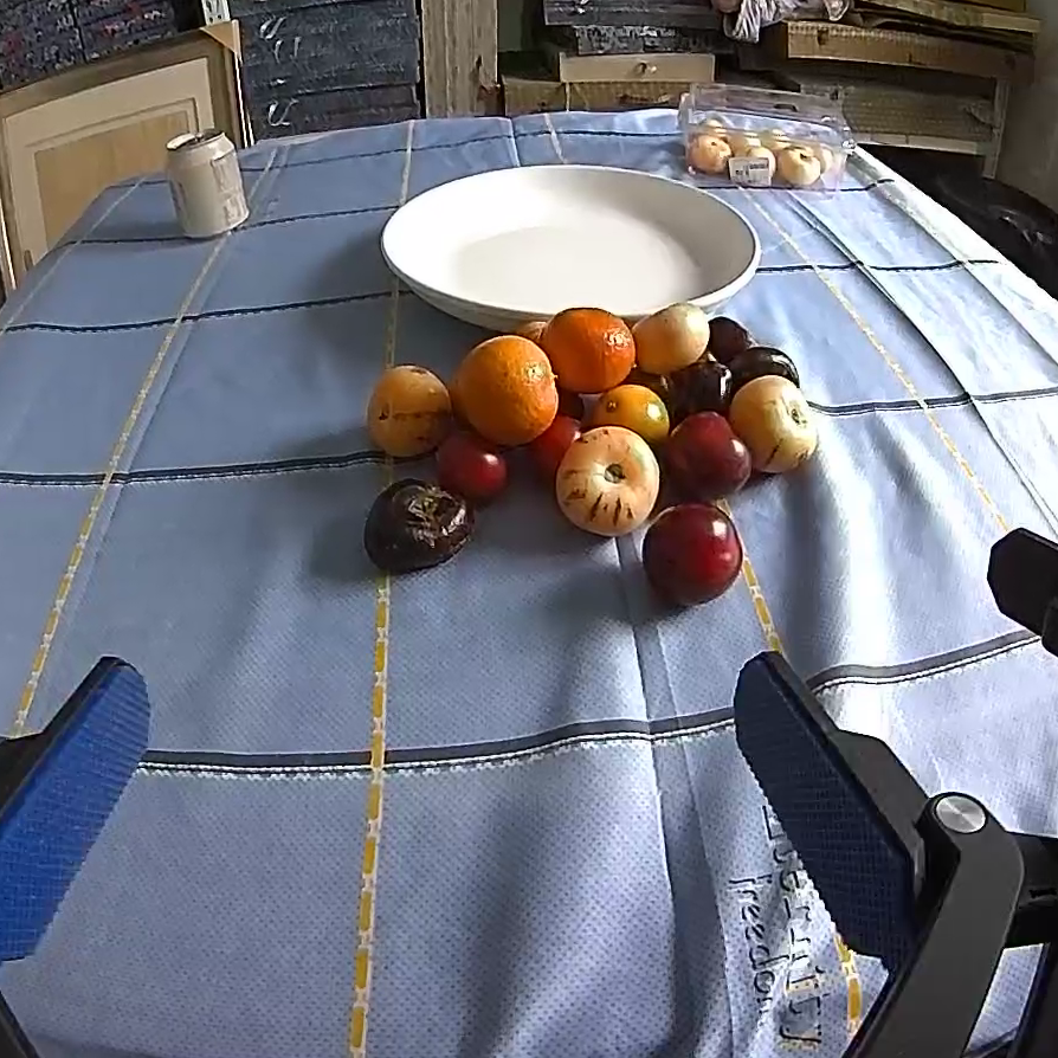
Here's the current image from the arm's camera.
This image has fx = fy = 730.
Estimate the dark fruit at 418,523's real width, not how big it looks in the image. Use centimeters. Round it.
About 4 centimetres.

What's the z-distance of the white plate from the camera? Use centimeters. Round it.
About 52 centimetres.

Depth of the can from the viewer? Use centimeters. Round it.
About 56 centimetres.

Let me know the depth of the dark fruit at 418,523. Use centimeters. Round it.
About 30 centimetres.

